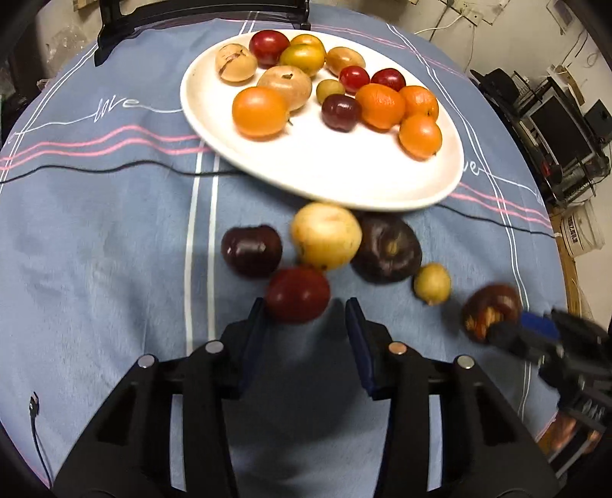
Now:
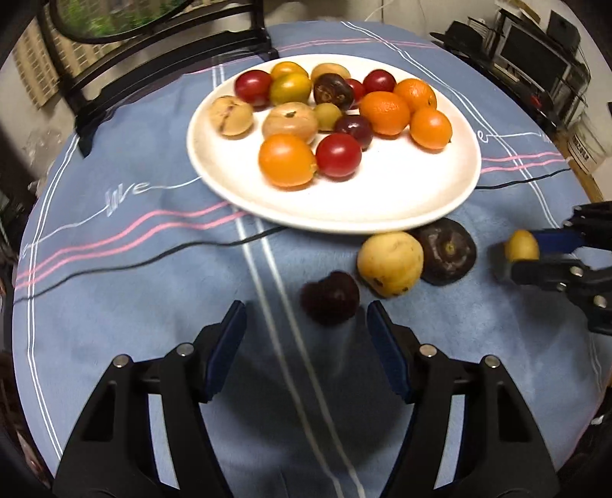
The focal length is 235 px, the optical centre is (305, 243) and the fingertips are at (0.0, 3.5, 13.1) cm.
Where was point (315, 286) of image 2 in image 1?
[239, 231]
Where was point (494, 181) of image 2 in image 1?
[468, 210]
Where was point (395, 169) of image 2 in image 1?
[368, 158]
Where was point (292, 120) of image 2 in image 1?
[286, 81]
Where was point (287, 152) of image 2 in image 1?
[262, 104]
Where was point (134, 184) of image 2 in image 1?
[125, 98]
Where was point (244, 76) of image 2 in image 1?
[264, 33]
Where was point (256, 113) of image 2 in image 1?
[260, 69]
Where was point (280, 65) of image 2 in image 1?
[304, 36]
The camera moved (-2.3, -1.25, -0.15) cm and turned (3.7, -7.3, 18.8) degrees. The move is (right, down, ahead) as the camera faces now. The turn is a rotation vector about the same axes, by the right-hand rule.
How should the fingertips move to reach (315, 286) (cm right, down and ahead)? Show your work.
Match in image 1: (239, 231)
Lens distortion: small
With the camera's turn undone = (239, 231) rotated by (-3.7, 7.3, -18.8) degrees = (272, 263)
Disparity in x = 272 - 315 = -43 px
Pixels from centre = 272 - 305 = -33 px
Depth = (focal length × move right - pixels from centre × move ahead) / disparity = (235 × (-2.3) - (-33) × (-0.15)) / (-43) = (-540.5 - 4.95) / (-43) = -545.45 / (-43) = 12.7 cm
Right of the camera = (x - centre x) × depth / focal length = (315 - 305) × 12.7 / 235 = 0.5 cm
Down from the camera = (y - centre y) × depth / focal length = (286 - 243) × 12.7 / 235 = 2.3 cm
From the fingertips = (right, down, depth) - fingertips = (0.5, 2.3, 12.7) - (0.0, 3.5, 13.1) = (0.5, -1.2, -0.4) cm
Between the fingers? maybe
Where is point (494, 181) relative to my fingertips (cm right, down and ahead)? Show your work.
Match in image 1: (468, 210)
Lens distortion: significant, but it mostly cancels in the depth
With the camera's turn undone = (468, 210) rotated by (-3.7, 7.3, -18.8) degrees = (494, 163)
Disparity in y = 163 - 181 = -18 px
Pixels from centre = 163 - 243 = -80 px
Depth = (focal length × move down - pixels from centre × move ahead) / disparity = (235 × (-1.25) - (-80) × (-0.15)) / (-18) = (-293.75 - 12) / (-18) = -305.75 / (-18) = 17.0 cm
Right of the camera ≈ 18.6 cm
Down from the camera ≈ -6.0 cm
From the fingertips = (right, down, depth) - fingertips = (18.6, -6.0, 17.0) - (0.0, 3.5, 13.1) = (18.6, -9.5, 3.9) cm
Between the fingers? no
